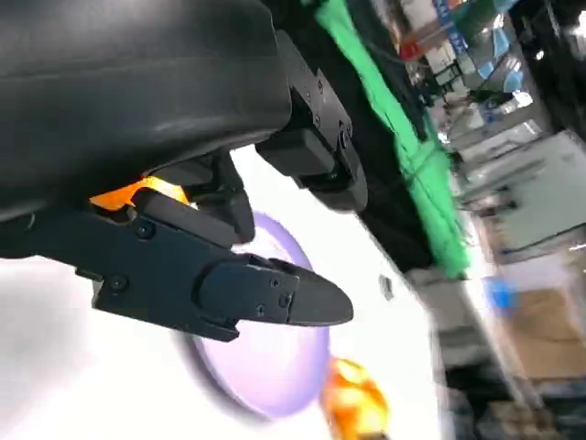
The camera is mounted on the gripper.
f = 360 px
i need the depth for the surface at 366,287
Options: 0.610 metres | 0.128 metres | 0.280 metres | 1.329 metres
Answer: 0.610 metres
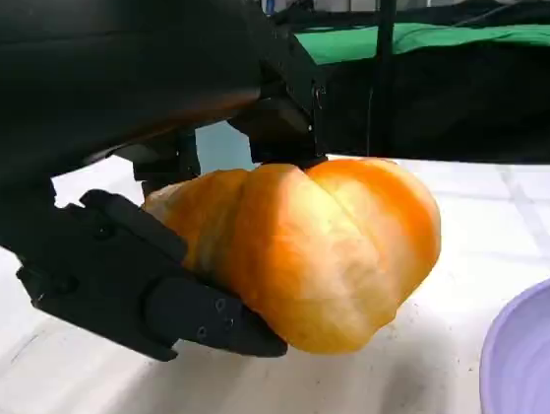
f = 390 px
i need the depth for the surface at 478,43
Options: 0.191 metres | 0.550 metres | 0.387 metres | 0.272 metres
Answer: 0.550 metres
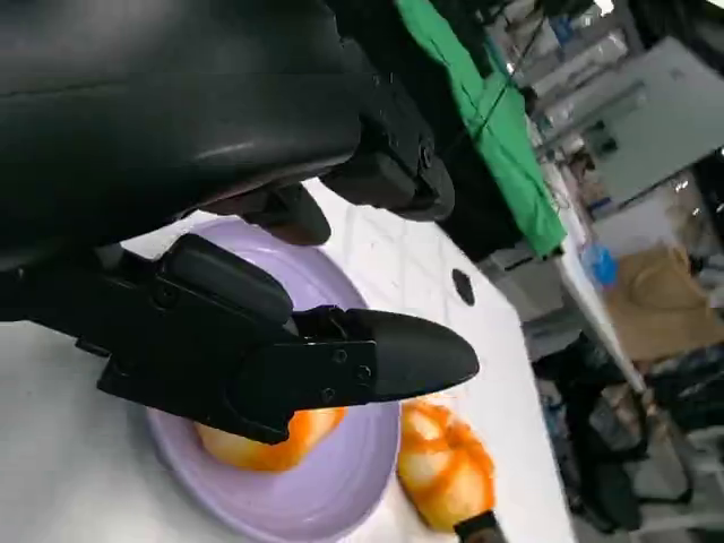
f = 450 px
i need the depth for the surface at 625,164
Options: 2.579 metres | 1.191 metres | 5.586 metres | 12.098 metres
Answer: 1.191 metres
